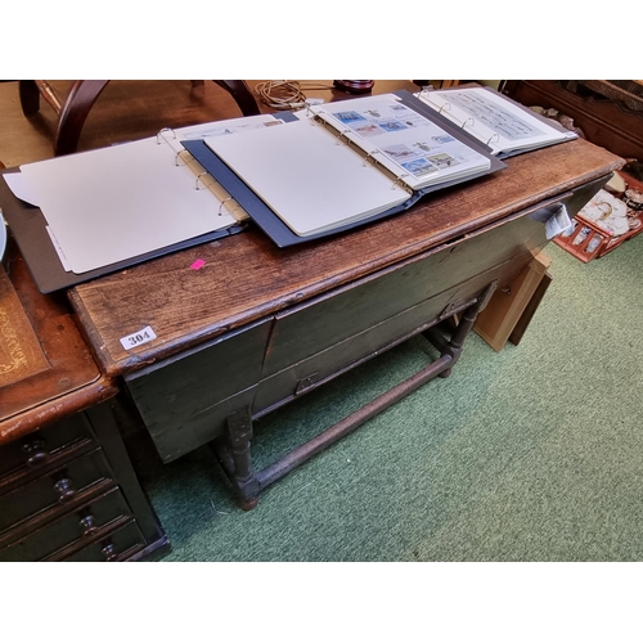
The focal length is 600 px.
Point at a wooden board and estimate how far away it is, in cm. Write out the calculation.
Location: (511, 304)
Edge pixels: (485, 340), (545, 256)
Span in the image = √((545 − 485)² + (340 − 256)²) = 103 px
Real span ≈ 34.5 cm
Depth = focal length × real span ÷ span in the image = 600 × 34.5 ÷ 103 = 201.0 cm
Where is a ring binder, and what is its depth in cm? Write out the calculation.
Location: (495, 120)
Edge pixels: (418, 93), (574, 138)
Span in the image = √((574 − 418)² + (138 − 93)²) = 162 px
Real span ≈ 41.3 cm
Depth = focal length × real span ÷ span in the image = 600 × 41.3 ÷ 162 = 153.0 cm
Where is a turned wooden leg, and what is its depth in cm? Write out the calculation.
Location: (242, 458)
Edge pixels: (237, 412), (247, 509)
Span in the image = √((247 − 237)² + (509 − 412)²) = 98 px
Real span ≈ 22.7 cm
Depth = focal length × real span ÷ span in the image = 600 × 22.7 ÷ 98 = 139.0 cm
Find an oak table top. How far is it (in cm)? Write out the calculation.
Location: (304, 266)
Edge pixels: (88, 332), (620, 158)
Span in the image = √((620 − 88)² + (332 − 158)²) = 560 px
Real span ≈ 99.9 cm
Depth = focal length × real span ÷ span in the image = 600 × 99.9 ÷ 560 = 107.0 cm
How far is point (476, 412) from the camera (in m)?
1.925
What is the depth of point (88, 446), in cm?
107.1
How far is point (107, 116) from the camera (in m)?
1.504
